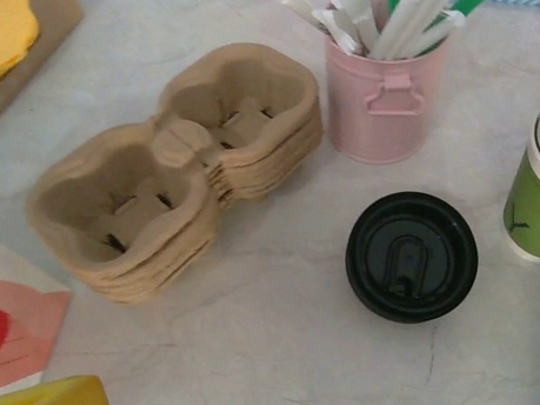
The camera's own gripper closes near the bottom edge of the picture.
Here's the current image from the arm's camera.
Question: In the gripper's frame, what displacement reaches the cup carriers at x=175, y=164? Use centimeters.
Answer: 10.5 centimeters to the left, then 2.8 centimeters down, then 22.8 centimeters forward

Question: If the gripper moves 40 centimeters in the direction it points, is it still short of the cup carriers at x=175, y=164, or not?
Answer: no

